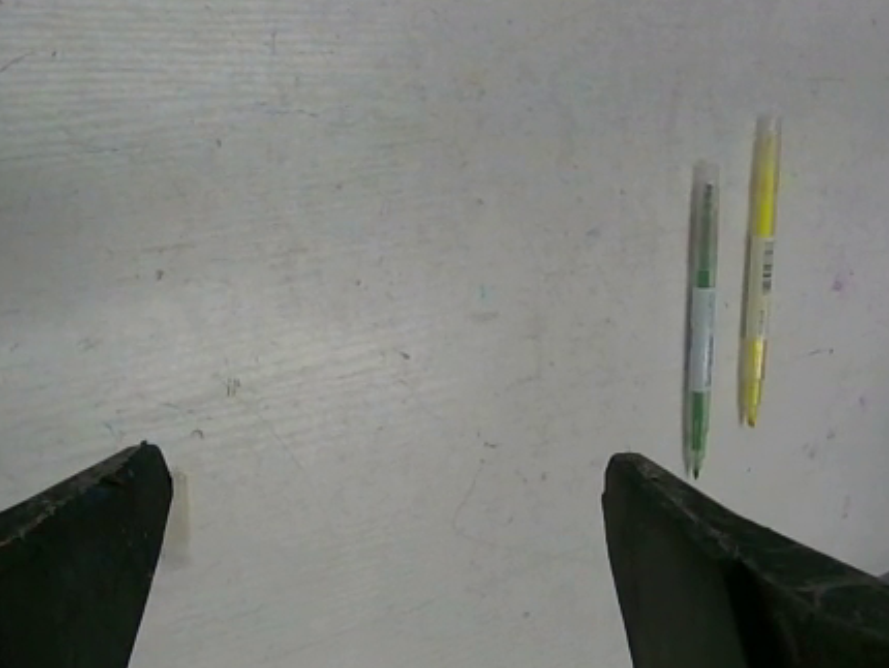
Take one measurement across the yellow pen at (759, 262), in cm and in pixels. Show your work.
Actual span ≈ 14.4 cm
Opposite edges: (751, 424), (768, 117)
Span in pixels = √((768 - 751)² + (424 - 117)²) = 307 px
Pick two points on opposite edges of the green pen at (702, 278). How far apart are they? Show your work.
Actual span ≈ 14.6 cm
Opposite edges: (697, 476), (705, 162)
Span in pixels = √((705 - 697)² + (476 - 162)²) = 314 px
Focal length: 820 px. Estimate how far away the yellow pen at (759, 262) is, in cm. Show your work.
Distance = focal length × actual span / span in pixels = 820 × 14.4 / 307 = 38.5 cm
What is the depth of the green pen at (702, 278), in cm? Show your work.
Distance = focal length × actual span / span in pixels = 820 × 14.6 / 314 = 38.1 cm
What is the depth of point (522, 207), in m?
0.315
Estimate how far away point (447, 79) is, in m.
0.289
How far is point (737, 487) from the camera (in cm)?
41.2
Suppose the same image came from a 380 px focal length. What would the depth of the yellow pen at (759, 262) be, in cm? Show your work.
Distance = focal length × actual span / span in pixels = 380 × 14.4 / 307 = 17.8 cm
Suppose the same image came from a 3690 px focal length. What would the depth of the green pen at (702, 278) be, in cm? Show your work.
Distance = focal length × actual span / span in pixels = 3690 × 14.6 / 314 = 171.6 cm
